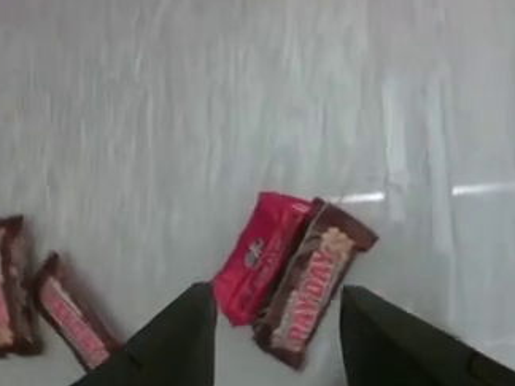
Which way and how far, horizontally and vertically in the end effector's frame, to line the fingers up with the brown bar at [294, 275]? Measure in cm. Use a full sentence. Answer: The in-plane displacement from the gripper axis to the brown bar at [294, 275] amounts to 2.7 centimetres to the right and 7.8 centimetres down.
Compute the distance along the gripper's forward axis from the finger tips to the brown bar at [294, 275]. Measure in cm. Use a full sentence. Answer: In the pointing direction, the distance still to close between the jaws and the brown bar at [294, 275] is 16.9 centimetres.
